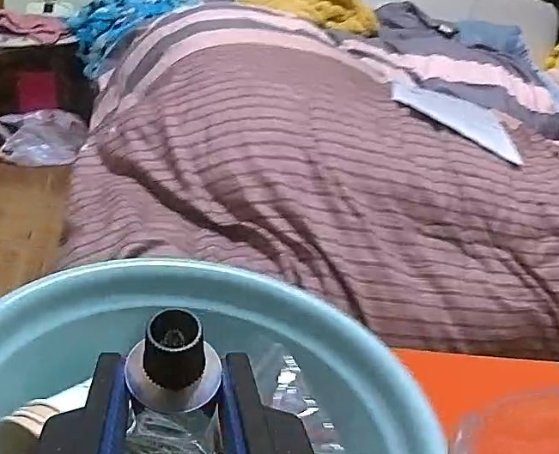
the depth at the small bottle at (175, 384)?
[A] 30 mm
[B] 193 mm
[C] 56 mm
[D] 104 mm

[D] 104 mm

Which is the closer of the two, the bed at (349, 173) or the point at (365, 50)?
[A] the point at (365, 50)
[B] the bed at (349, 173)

[B] the bed at (349, 173)

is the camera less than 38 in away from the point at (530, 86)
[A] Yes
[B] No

[B] No

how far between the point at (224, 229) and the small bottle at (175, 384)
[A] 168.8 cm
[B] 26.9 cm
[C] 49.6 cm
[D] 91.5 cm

[C] 49.6 cm

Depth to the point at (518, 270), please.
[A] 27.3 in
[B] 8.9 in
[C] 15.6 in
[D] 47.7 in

[A] 27.3 in

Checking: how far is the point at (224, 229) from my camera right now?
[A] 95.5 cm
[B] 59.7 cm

[B] 59.7 cm

